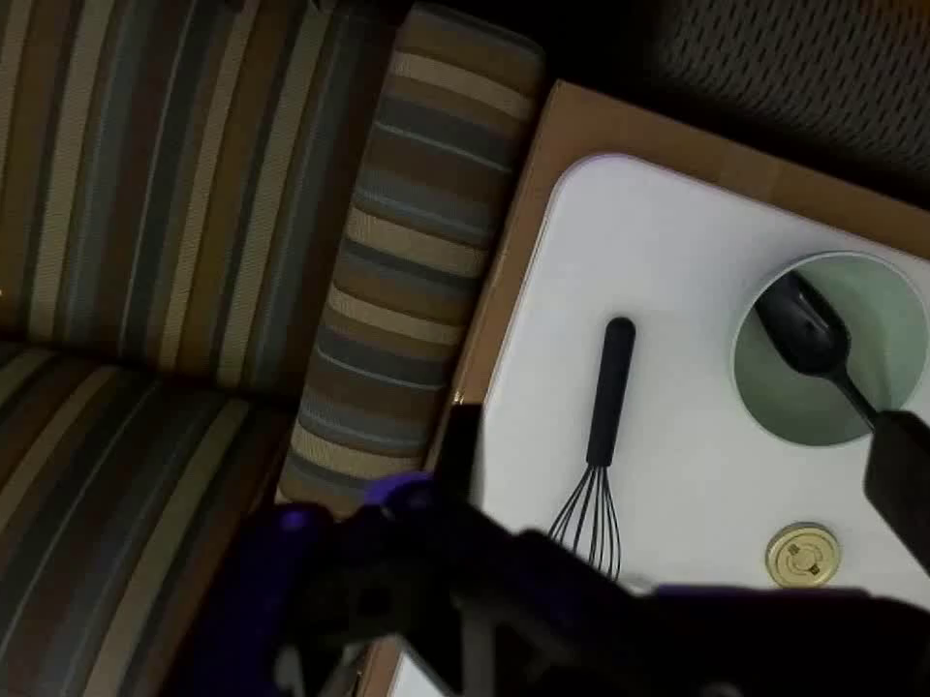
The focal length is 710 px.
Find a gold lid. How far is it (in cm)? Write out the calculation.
Pixel: (802, 553)
Opposite edges: (766, 555), (840, 555)
Size in the image = 840 - 766 = 74 px
True size: about 6.7 cm
Depth = focal length * true size / size in the image = 710 * 6.7 / 74 = 64.3 cm
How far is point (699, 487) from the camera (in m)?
0.621
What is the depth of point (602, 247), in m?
0.559
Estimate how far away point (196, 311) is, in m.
0.812
